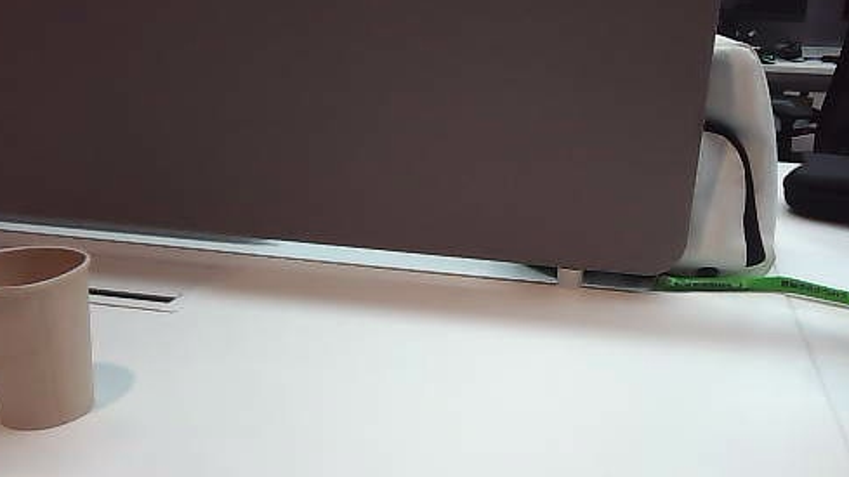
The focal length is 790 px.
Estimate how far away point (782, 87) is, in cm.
368.6
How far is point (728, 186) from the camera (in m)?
0.742
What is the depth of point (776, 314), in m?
0.703
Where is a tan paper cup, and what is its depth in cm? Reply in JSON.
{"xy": [19, 297], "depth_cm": 44.1}
